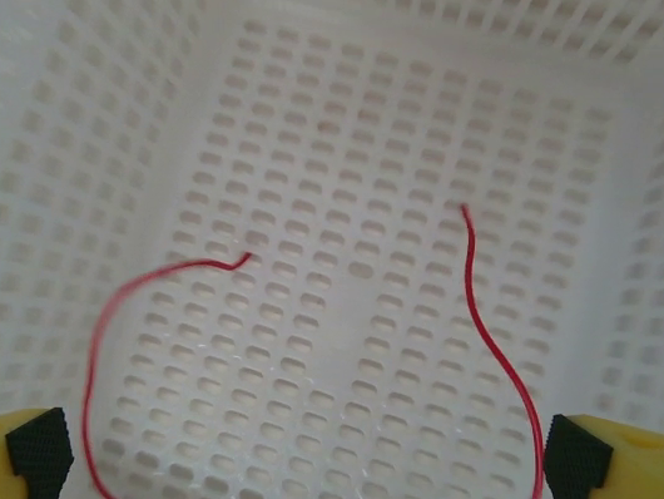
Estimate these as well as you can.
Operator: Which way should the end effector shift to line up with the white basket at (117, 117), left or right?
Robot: left
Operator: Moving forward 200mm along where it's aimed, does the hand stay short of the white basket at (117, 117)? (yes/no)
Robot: No
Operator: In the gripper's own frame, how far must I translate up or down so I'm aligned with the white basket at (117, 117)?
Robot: Up 36mm
